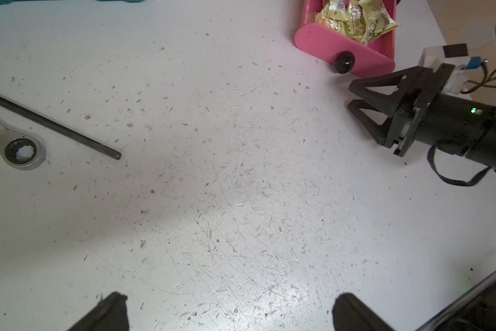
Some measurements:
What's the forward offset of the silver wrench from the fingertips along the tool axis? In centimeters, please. The gripper's remaining advance to be level with the silver wrench is 14.7 cm.
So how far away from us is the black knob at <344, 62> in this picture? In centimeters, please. The camera's distance to the black knob at <344, 62> comes out to 35.1 cm.
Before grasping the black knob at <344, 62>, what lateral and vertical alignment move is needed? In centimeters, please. The sideways and vertical offset from the gripper's axis to the black knob at <344, 62> is 18.2 cm to the right and 8.9 cm up.
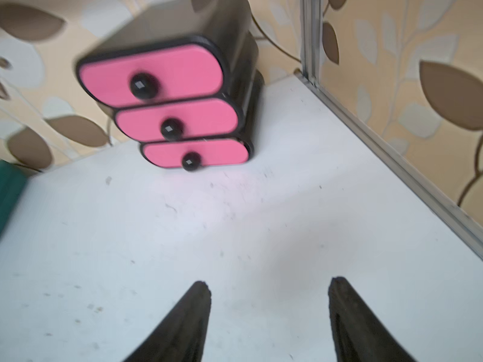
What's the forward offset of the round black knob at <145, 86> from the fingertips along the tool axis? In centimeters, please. The gripper's remaining advance to be level with the round black knob at <145, 86> is 18.1 cm.
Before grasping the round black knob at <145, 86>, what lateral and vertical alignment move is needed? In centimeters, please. The sideways and vertical offset from the gripper's axis to the round black knob at <145, 86> is 13.5 cm to the left and 7.2 cm up.
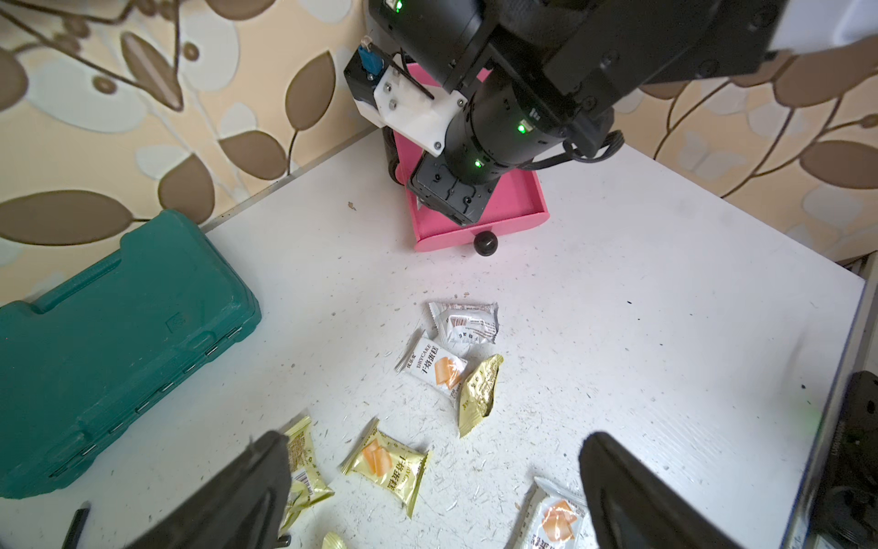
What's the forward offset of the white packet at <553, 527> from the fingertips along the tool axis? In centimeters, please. The gripper's remaining advance to be level with the white packet at <553, 527> is 9.1 cm.
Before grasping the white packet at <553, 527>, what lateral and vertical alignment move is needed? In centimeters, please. The sideways and vertical offset from the gripper's axis to the white packet at <553, 527> is 10.8 cm to the right and 23.8 cm down.
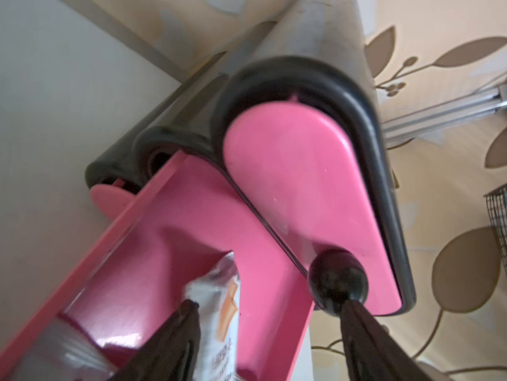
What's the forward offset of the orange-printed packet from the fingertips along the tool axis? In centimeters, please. The gripper's remaining advance to be level with the orange-printed packet is 4.1 cm.
